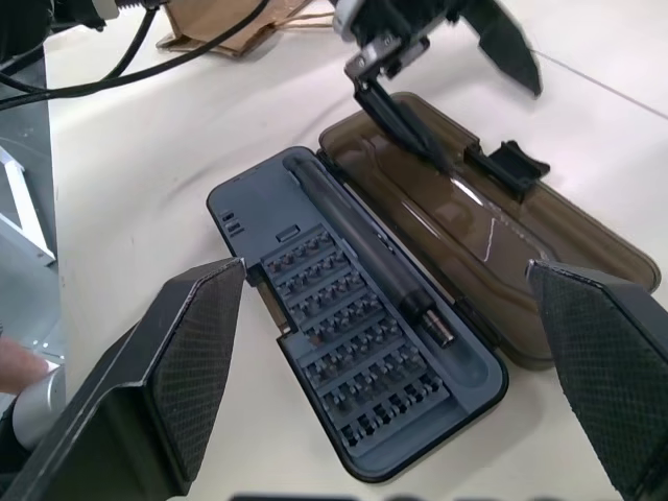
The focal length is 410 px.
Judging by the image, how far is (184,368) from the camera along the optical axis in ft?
0.22

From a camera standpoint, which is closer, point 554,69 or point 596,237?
point 596,237

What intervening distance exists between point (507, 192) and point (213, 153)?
224 mm

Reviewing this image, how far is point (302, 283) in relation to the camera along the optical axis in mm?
225

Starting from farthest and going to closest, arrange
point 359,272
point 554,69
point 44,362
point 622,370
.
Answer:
point 44,362, point 554,69, point 359,272, point 622,370

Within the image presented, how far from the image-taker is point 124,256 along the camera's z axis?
0.29 meters

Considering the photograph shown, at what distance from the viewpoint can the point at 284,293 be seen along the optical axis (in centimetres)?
22.3

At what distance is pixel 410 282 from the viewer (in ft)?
0.68

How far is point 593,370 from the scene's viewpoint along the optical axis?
7.4 centimetres

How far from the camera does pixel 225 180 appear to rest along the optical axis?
310mm

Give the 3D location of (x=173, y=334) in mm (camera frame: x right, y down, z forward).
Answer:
(-24, 13, 64)

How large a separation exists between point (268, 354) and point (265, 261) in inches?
2.09

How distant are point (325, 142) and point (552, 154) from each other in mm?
147

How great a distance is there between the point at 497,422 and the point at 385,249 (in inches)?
3.88

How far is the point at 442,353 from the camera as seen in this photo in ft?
0.62

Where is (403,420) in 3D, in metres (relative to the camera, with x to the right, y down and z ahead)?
(0.032, 0.072, 0.174)

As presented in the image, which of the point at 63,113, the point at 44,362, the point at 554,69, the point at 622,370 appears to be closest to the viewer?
the point at 622,370

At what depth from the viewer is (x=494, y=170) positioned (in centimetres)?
24.0

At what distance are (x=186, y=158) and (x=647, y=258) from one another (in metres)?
0.32

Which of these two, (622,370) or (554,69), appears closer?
(622,370)

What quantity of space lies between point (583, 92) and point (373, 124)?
14.6 centimetres

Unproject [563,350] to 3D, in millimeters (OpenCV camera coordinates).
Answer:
(49, 21, 86)
